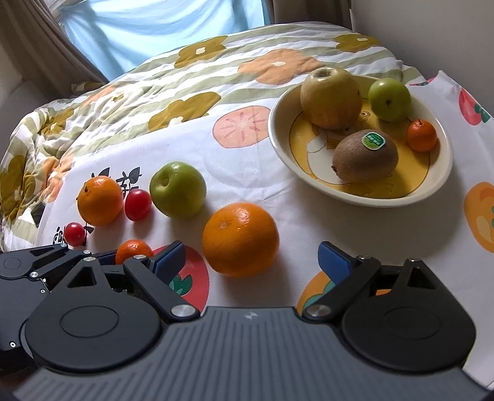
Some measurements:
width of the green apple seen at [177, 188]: 0.053 m
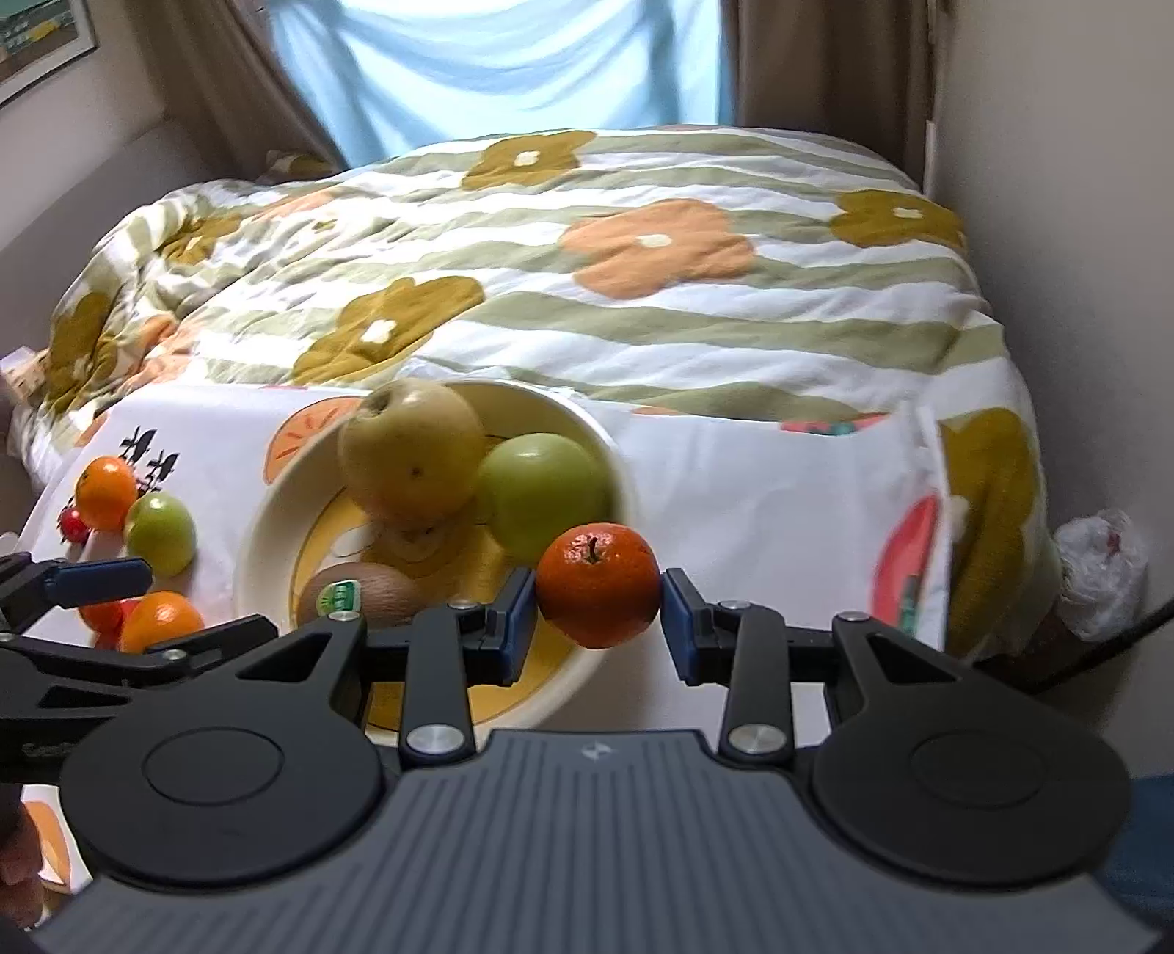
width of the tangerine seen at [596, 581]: 0.030 m
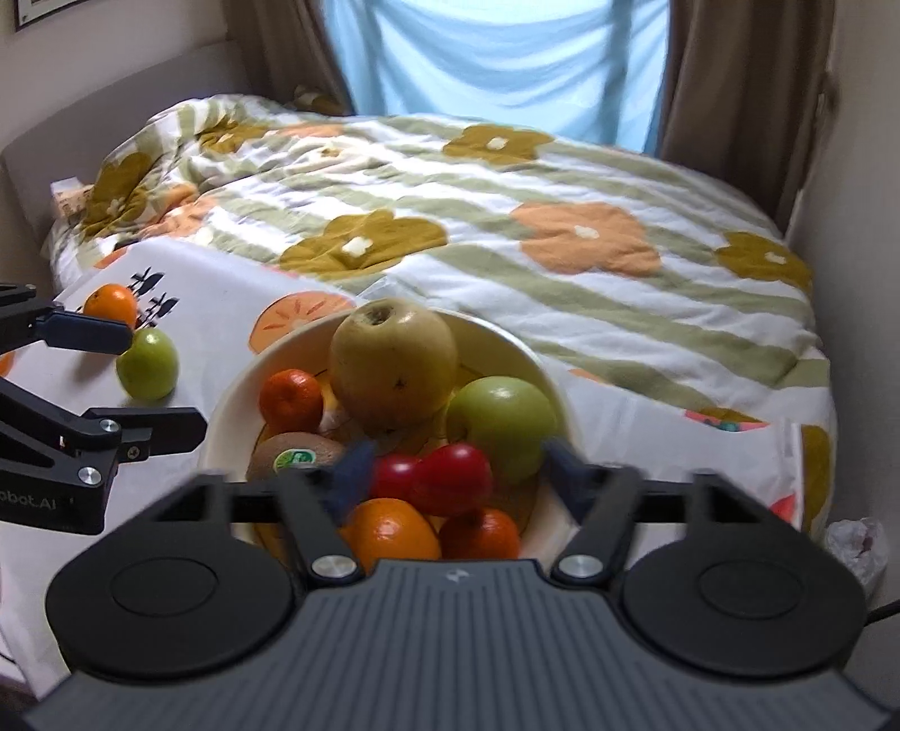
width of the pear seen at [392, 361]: 0.071 m
